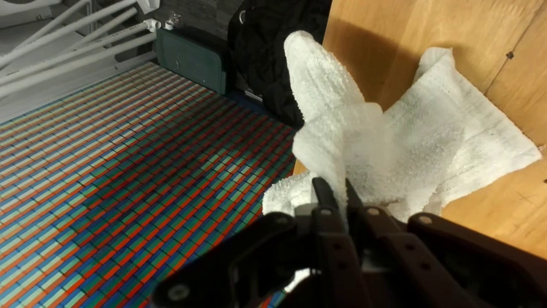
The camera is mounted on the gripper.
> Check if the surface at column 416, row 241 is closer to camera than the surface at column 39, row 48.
yes
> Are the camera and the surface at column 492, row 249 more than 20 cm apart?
no
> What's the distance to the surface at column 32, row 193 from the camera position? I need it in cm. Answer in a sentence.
The estimated depth of the surface at column 32, row 193 from the camera is 81.2 cm.
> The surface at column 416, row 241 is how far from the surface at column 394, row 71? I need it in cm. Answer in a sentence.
The direct distance between the surface at column 394, row 71 and the surface at column 416, row 241 works out to 21.0 cm.
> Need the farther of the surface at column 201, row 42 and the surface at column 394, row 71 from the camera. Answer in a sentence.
Between the surface at column 394, row 71 and the surface at column 201, row 42, the one that lies farther from the camera is the surface at column 201, row 42.
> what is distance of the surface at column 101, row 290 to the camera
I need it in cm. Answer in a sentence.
Looking through the camera, the surface at column 101, row 290 is about 67.9 cm away.
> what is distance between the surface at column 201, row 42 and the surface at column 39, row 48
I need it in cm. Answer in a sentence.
A string stretched from the surface at column 201, row 42 to the surface at column 39, row 48 would measure 69.6 cm.
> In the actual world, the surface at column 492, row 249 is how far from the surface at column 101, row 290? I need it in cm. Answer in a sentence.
A straight line from the surface at column 492, row 249 to the surface at column 101, row 290 would be 77.4 cm long.
